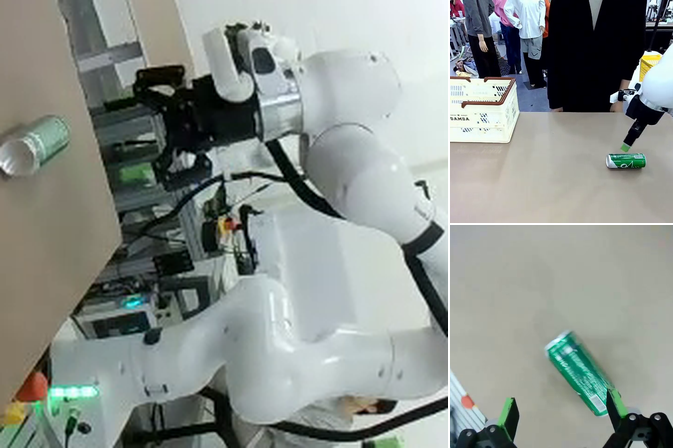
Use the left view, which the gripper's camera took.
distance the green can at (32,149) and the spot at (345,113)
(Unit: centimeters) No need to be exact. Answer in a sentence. The 3D distance between the green can at (32,149) and the spot at (345,113) comes to 36 cm.
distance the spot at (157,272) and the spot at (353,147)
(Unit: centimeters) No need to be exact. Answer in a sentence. The 3D distance between the spot at (157,272) and the spot at (353,147) comes to 221 cm.
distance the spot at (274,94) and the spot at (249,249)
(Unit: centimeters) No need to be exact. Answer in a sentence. The 3D distance between the spot at (274,94) and the spot at (249,249) comes to 235 cm.
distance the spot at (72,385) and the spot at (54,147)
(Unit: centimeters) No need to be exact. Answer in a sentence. The 3D distance between the spot at (72,385) and the spot at (54,147) comes to 40 cm.
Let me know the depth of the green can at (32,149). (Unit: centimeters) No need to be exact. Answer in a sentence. The camera is separated from the green can at (32,149) by 78 cm.
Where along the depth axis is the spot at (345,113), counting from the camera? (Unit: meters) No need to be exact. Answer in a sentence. From where the picture was taken, the spot at (345,113) is about 0.83 m away.
